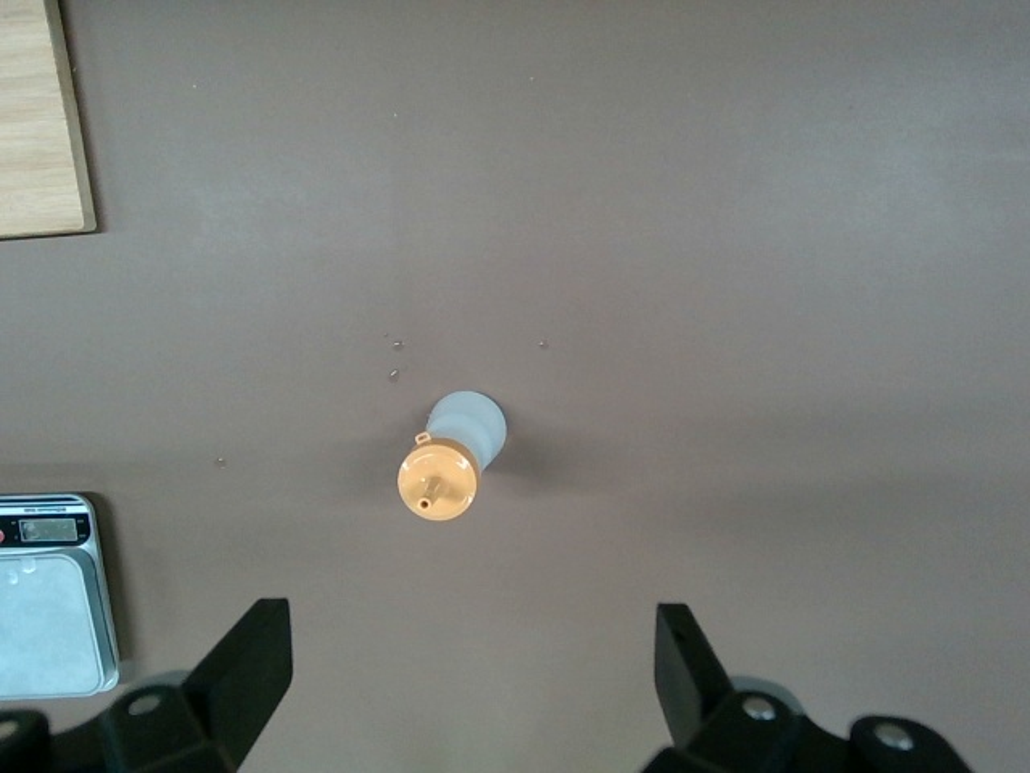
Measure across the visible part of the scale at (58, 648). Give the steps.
True size ≈ 19.7 cm
Edge pixels: (59, 495), (59, 696)
Size in the image = 696 − 495 = 201 px
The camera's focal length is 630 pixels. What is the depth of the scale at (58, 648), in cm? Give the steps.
Distance = focal length × true size / size in the image = 630 × 19.7 / 201 = 61.7 cm
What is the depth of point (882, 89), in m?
0.50
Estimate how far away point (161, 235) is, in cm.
55.5
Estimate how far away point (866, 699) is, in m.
0.59
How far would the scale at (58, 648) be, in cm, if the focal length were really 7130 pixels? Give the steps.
Distance = focal length × true size / size in the image = 7130 × 19.7 / 201 = 698.8 cm
